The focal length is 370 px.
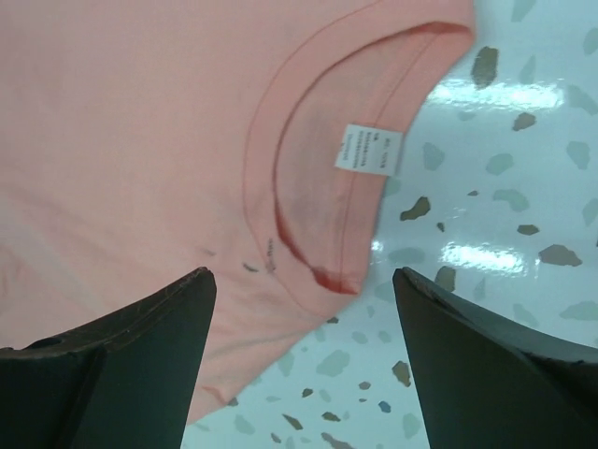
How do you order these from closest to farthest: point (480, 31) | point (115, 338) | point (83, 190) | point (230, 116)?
1. point (115, 338)
2. point (480, 31)
3. point (230, 116)
4. point (83, 190)

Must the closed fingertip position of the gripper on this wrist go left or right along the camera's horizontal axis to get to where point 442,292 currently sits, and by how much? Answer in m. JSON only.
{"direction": "right", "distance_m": 0.043}

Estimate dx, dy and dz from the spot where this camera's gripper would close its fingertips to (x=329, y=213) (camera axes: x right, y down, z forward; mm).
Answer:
(16, -28, 80)

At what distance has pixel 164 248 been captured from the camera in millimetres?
269

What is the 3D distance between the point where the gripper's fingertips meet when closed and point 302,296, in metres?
0.10

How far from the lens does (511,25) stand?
179mm

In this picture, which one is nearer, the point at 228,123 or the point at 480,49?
the point at 480,49

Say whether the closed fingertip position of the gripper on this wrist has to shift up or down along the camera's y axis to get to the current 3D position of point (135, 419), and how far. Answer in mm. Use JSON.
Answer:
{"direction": "down", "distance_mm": 24}

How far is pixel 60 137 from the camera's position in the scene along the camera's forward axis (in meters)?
0.27

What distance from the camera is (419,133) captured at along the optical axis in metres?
0.20

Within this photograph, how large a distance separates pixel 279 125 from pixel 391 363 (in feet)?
0.56

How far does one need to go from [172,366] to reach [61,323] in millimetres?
286

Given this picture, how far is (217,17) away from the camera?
0.709 ft

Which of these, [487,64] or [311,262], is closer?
[487,64]

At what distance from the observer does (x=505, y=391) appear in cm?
6.6

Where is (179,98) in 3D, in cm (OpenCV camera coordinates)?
(-8.2, -8.5, 23.6)

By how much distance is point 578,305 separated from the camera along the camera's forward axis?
0.669 feet

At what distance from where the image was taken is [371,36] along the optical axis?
0.20 meters

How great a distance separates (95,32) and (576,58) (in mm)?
281

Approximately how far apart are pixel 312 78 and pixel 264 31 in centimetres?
3.9

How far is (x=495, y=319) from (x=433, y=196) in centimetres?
12.9

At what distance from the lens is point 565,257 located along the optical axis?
0.20 m

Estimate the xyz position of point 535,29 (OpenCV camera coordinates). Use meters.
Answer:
(0.112, -0.098, 0.177)

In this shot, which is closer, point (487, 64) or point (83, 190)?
point (487, 64)

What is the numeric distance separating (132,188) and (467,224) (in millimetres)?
226

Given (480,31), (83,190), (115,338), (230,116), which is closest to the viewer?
(115,338)

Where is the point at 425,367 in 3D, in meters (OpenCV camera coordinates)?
(0.036, 0.041, 0.110)
